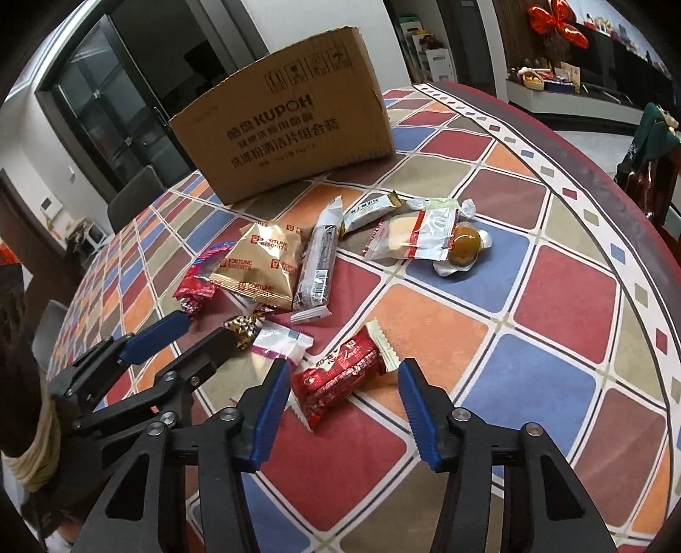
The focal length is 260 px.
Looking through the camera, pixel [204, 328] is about 202 millimeters away.
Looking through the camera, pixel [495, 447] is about 61 millimeters away.
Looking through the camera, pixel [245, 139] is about 234 millimeters away.
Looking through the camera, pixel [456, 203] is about 170 millimeters away.
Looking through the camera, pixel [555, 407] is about 88 millimeters away.
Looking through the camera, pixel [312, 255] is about 177 millimeters away.
